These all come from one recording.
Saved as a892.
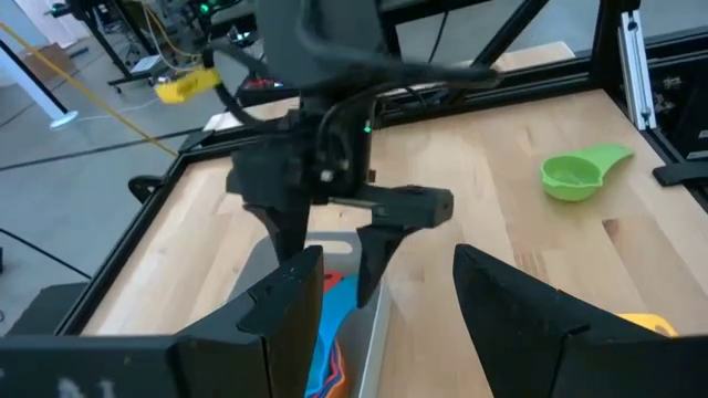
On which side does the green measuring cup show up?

Right

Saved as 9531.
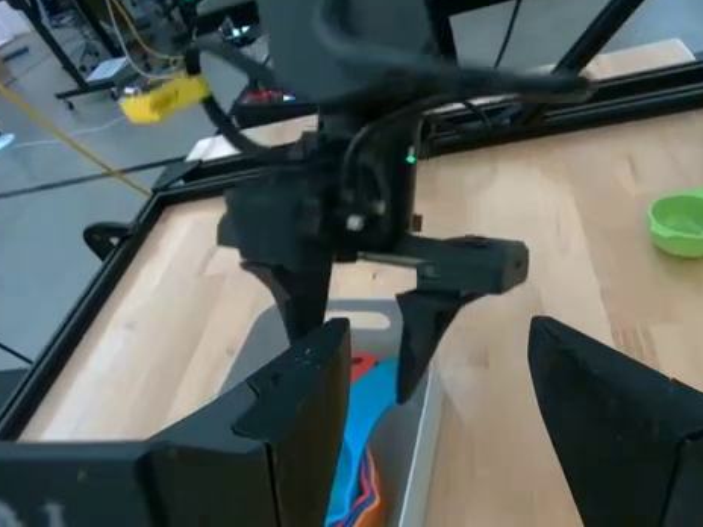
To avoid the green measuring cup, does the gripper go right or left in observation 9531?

Left

